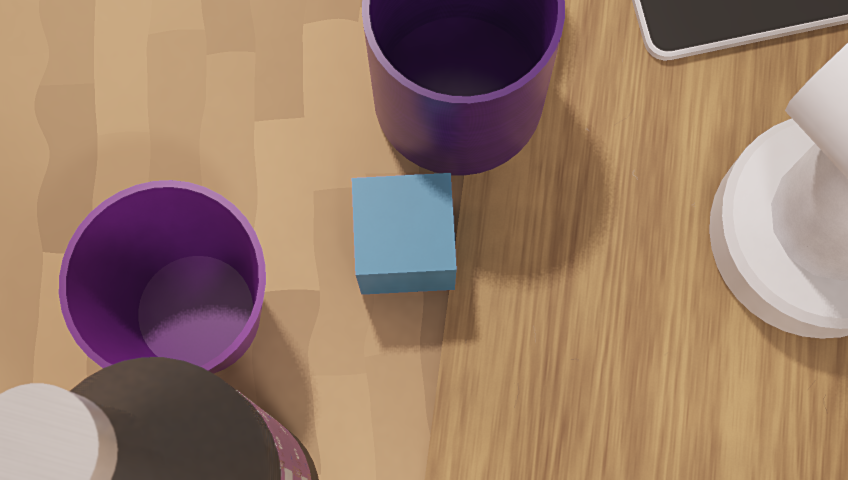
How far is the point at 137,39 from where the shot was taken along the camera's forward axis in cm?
62.4

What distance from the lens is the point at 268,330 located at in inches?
23.13

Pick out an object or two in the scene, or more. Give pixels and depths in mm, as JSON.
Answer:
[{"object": "cup", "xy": [164, 277], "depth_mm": 590}]

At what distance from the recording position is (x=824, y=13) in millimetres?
613

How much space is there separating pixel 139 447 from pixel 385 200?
25.3cm

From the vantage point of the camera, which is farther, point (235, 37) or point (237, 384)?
point (235, 37)

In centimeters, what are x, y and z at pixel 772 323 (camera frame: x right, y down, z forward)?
(16.4, 3.9, 57.6)

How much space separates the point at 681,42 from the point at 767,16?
4.6 cm

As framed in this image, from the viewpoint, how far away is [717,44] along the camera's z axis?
61.0 cm

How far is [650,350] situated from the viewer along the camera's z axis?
58.1 cm

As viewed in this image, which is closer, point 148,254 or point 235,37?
point 148,254

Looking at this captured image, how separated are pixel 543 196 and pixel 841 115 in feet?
0.66

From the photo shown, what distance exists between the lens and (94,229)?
52.6cm

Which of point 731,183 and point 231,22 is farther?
point 231,22

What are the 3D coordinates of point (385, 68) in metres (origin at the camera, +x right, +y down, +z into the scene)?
(-0.016, -0.071, 0.507)

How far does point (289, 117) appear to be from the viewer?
0.61m

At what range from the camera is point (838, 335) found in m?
0.57

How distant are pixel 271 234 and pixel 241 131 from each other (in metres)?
0.06
